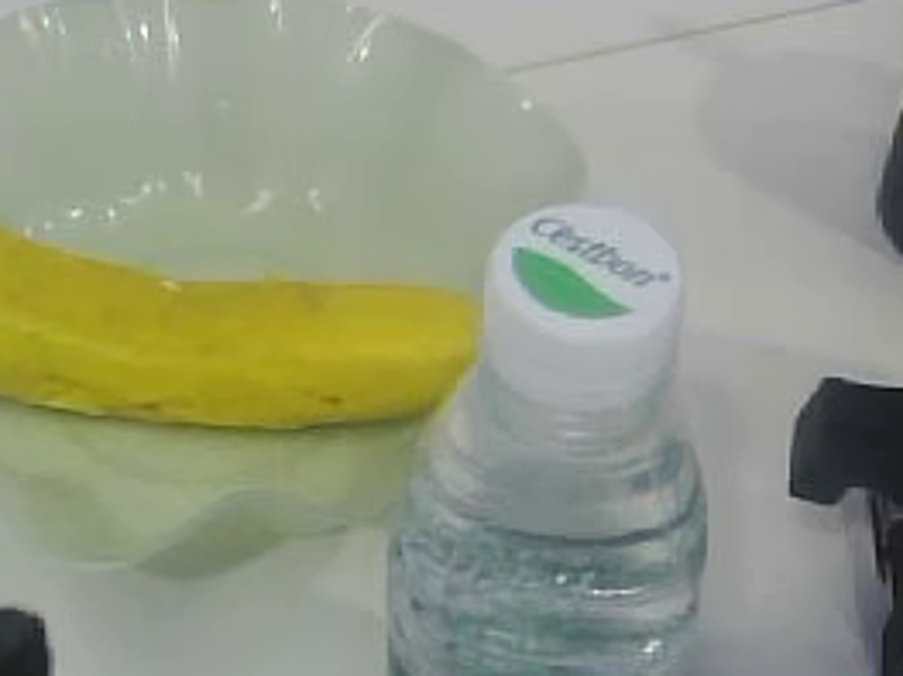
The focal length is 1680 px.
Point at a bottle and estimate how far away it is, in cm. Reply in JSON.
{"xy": [551, 526], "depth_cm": 28.9}
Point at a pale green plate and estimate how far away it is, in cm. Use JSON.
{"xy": [193, 132], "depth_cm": 53.1}
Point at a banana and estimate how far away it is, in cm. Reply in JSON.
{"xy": [49, 327], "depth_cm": 45.0}
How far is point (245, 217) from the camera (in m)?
0.53
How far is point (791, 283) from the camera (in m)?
0.53
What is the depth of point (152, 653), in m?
0.42
